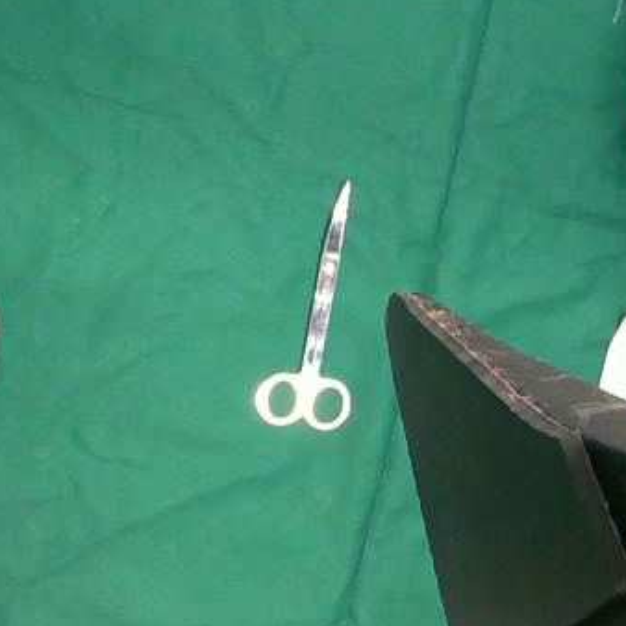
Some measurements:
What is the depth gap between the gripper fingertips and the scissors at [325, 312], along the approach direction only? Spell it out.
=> thirteen centimetres
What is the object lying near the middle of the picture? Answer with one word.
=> Scissors
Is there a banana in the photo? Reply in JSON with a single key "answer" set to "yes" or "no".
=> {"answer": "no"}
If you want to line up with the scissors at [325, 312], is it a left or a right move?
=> right
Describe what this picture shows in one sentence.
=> A pair of scissors with pale handles and shiny metal blades lies closed on a wrinkled green cloth, with a dark gripper finger reaching in from the lower right.
